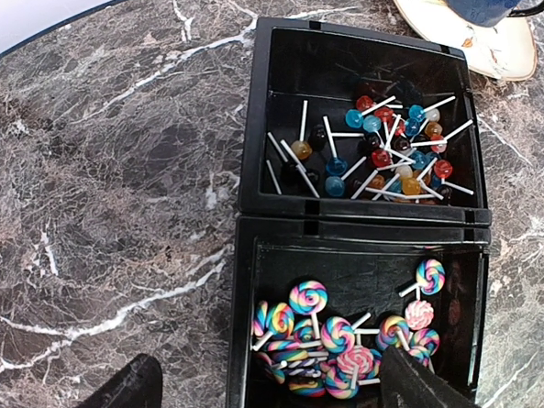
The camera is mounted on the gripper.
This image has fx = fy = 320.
Prompt: Which one's further back, the black tray located at (364, 223) or the candies located at (383, 152)?
Response: the candies

Prompt: Find the depth of the surface at (97, 338).
Response: 20.6 cm

Prompt: Camera distance of the surface at (228, 173)?
Response: 23.3 cm

Prompt: How far away does the surface at (233, 324) sit from the point where this was shot?
Response: 13.9 cm

Prompt: Looking at this photo, what's the depth of the surface at (200, 358)?
Response: 20.7 cm

Prompt: If I'm looking through this camera, how far away is the surface at (265, 395)?
Response: 18.2 cm

Prompt: The surface at (333, 5) — depth?
Response: 26.7 cm

